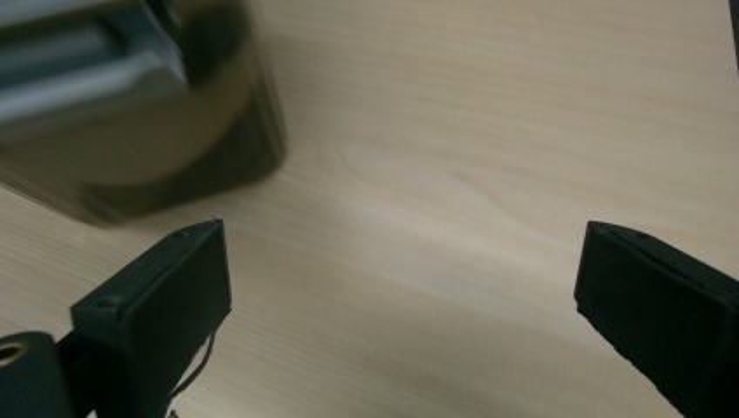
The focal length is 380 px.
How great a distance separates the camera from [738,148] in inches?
8.09

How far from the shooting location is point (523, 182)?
0.205 metres

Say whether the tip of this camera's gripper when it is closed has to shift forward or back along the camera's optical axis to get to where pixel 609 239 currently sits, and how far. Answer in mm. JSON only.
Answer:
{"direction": "back", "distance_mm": 33}

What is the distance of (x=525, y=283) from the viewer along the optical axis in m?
0.177

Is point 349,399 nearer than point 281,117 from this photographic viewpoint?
Yes

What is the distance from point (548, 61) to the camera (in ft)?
0.816

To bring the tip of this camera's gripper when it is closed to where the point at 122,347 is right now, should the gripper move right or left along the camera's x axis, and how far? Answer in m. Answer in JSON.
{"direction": "left", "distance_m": 0.046}

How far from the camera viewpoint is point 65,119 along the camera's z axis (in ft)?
0.450

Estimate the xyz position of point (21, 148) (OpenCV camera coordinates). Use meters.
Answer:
(-0.131, -0.023, 0.142)

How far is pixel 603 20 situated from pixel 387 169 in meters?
0.198

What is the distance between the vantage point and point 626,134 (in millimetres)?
215

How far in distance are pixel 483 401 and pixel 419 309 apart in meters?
0.045

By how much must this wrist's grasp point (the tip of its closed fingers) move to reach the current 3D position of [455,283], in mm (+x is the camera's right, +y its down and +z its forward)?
(32, 29, 67)

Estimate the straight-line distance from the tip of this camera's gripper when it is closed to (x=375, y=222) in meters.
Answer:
0.087

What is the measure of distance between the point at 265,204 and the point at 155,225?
6.2cm

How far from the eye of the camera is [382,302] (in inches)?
7.00

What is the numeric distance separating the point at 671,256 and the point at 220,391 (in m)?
0.168

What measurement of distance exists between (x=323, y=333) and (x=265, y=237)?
60 mm

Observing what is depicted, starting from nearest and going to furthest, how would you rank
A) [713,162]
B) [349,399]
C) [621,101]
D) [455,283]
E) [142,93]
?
1. [142,93]
2. [349,399]
3. [455,283]
4. [713,162]
5. [621,101]

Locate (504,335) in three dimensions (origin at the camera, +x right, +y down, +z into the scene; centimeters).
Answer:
(6.0, 5.6, 16.7)

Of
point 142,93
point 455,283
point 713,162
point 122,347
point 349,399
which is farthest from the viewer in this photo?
point 713,162

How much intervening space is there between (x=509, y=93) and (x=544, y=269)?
0.117 meters

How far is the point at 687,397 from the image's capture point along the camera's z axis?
0.064 metres

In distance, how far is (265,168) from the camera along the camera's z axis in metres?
0.213

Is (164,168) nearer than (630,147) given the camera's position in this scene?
Yes

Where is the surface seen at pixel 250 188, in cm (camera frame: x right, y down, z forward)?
(-6.7, -1.1, 21.5)

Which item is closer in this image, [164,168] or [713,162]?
[164,168]
